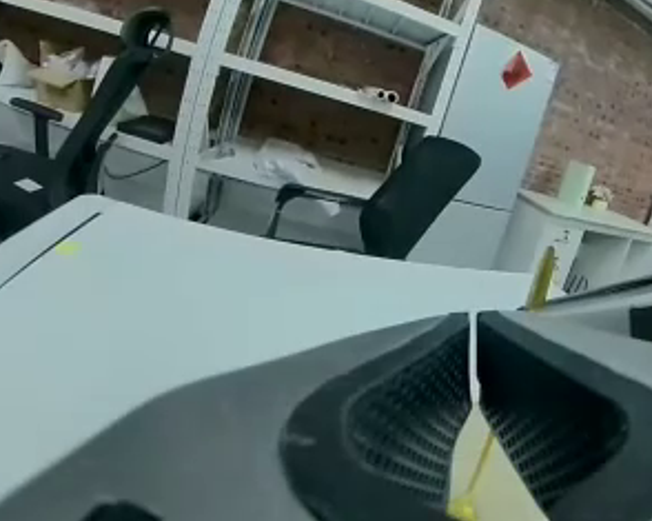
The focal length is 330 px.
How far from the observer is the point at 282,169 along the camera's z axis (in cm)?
138.9

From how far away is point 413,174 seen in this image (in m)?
1.08

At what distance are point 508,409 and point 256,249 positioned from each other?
45.7 centimetres

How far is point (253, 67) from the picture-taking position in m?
1.28

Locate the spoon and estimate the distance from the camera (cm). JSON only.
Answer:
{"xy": [542, 280], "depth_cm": 15.6}

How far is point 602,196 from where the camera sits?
2.05m

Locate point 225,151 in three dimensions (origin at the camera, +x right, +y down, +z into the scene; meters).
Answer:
(-0.452, -0.440, 1.475)

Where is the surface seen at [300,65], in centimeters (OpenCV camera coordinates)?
(-21.6, -109.2, 179.8)

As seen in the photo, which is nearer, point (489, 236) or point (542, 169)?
point (489, 236)

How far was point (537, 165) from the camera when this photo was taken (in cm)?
205.6

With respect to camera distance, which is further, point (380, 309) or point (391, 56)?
point (391, 56)

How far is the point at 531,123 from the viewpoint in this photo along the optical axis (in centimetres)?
133.3

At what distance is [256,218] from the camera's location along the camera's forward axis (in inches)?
81.54

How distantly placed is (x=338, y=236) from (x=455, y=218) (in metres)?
0.75

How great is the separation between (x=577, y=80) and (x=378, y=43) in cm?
156.9

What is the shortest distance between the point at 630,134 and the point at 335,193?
2651 millimetres

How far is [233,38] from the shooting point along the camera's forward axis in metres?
1.70
